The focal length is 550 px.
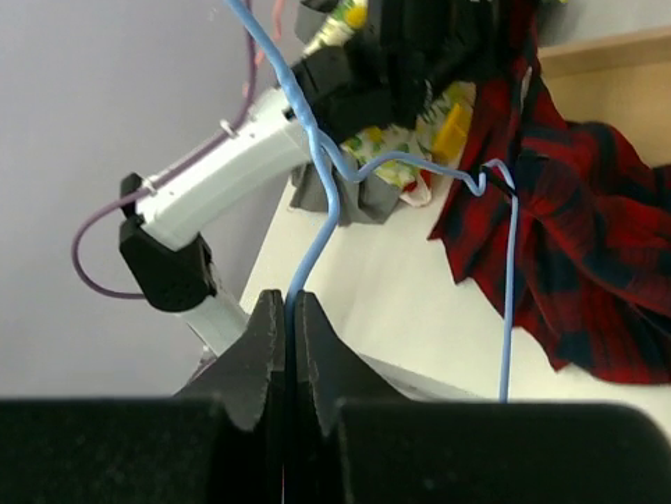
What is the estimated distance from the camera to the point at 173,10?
94.2 centimetres

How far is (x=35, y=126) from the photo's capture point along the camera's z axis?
0.81 metres

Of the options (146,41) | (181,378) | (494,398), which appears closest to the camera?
(494,398)

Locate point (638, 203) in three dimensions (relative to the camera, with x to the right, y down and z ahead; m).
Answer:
(0.288, -0.046, 0.535)

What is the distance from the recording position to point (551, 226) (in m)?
0.53

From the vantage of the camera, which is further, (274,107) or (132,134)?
(132,134)

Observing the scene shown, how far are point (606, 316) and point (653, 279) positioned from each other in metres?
0.07

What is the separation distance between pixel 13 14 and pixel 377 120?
657 mm

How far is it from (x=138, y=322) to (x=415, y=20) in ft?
2.50

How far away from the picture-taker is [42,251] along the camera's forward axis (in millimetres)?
846

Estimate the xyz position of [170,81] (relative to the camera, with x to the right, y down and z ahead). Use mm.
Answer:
(-298, -309, 955)

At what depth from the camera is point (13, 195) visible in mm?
805

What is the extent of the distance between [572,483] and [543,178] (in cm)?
50.9

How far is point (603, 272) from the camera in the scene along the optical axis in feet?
1.77

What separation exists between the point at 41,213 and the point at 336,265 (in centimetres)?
48.7

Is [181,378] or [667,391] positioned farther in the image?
[181,378]

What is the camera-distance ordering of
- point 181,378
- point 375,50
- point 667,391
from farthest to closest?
point 181,378
point 667,391
point 375,50

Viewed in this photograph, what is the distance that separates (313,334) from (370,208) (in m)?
0.77

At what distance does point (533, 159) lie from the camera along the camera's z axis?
50.4 cm

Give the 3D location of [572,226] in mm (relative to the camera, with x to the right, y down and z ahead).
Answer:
(222, -25, 525)

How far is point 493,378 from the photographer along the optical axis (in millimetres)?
670

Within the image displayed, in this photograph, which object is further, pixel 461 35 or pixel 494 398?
pixel 494 398

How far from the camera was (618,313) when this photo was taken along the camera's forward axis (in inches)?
22.42
